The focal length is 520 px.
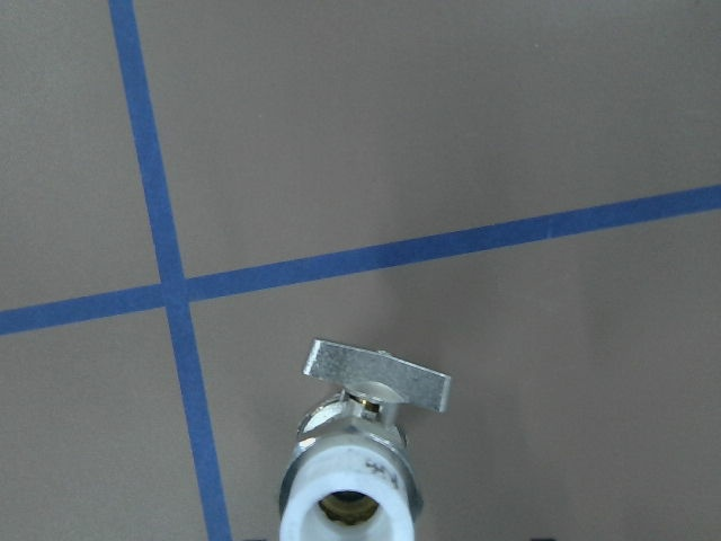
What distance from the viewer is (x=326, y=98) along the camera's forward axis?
0.222 m

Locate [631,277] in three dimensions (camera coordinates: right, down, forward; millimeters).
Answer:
(117, 2, 226)

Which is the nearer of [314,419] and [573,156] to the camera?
[314,419]

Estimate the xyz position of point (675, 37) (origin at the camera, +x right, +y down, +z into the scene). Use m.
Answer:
(0.135, -0.100, 0.222)

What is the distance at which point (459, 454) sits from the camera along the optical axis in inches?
9.01

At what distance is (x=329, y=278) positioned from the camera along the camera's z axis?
8.86 inches

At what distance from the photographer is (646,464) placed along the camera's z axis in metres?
0.230

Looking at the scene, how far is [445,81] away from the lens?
0.222 meters

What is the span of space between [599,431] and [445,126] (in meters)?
0.148

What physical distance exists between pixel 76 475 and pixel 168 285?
93 millimetres

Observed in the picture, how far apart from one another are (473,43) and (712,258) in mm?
139

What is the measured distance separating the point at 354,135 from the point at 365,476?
142 mm

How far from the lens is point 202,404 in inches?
8.93

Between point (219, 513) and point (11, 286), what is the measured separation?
5.23 inches

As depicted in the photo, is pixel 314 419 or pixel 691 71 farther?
pixel 691 71

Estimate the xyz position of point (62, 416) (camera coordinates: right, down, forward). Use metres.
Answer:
(-0.130, 0.063, 0.227)

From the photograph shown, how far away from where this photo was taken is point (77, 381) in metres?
0.226

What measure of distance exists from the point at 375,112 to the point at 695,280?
0.156 metres

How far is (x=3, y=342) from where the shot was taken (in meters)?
0.225

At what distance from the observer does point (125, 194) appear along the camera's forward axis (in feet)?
0.731
